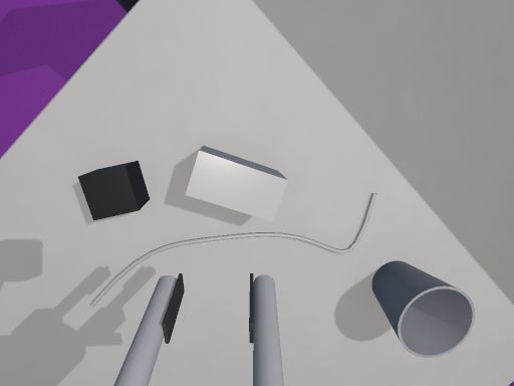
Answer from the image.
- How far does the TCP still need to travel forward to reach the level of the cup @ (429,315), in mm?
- 137 mm
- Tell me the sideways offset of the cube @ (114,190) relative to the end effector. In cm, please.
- 11.1 cm to the left
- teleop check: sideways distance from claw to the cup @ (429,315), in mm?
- 225 mm to the right
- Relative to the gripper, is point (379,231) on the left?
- No
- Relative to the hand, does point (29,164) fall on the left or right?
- Left
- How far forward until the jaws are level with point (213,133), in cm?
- 19.6 cm
